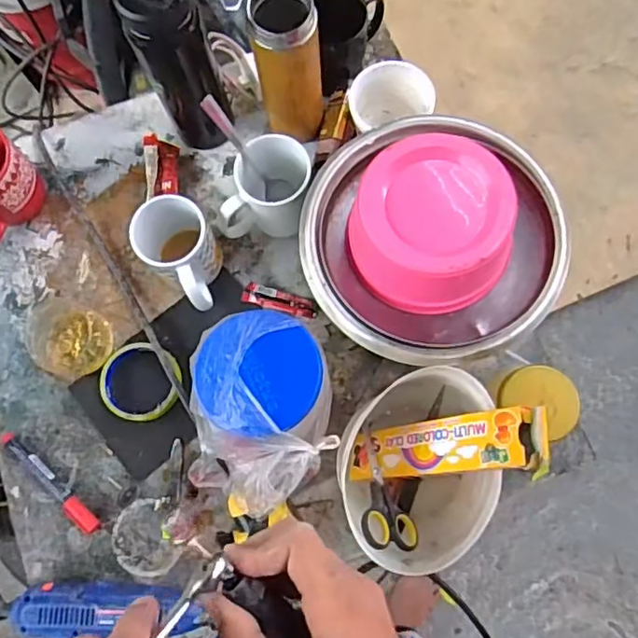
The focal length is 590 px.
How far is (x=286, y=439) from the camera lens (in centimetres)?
54.3

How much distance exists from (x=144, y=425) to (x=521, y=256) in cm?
44.3

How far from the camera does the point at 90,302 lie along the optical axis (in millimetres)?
705

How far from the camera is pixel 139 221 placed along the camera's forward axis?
0.62 m

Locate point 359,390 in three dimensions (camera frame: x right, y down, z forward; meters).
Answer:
(0.045, 0.080, 0.666)

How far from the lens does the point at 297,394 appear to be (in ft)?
1.77

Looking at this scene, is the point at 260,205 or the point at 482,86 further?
the point at 482,86

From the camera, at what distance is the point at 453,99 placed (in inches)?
64.39

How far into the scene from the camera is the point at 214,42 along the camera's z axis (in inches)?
28.32

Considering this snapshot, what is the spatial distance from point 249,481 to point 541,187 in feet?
1.33

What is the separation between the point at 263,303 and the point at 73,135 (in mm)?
339

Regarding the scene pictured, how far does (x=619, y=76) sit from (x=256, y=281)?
4.332 ft

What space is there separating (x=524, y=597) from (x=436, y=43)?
1.42m

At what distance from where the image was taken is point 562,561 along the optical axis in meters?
1.30

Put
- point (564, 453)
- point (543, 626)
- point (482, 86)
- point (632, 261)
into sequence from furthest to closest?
point (482, 86) > point (632, 261) > point (543, 626) > point (564, 453)

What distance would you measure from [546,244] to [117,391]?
480 mm

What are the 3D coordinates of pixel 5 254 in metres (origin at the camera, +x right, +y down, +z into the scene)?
(-0.382, -0.079, 0.724)

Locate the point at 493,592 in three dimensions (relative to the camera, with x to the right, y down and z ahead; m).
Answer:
(0.378, 0.592, 1.284)

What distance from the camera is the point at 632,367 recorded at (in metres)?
1.41

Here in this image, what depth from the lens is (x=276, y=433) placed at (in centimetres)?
52.9

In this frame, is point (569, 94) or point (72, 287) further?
point (569, 94)

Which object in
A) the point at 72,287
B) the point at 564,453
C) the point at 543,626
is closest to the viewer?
the point at 564,453

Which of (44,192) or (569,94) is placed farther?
(569,94)
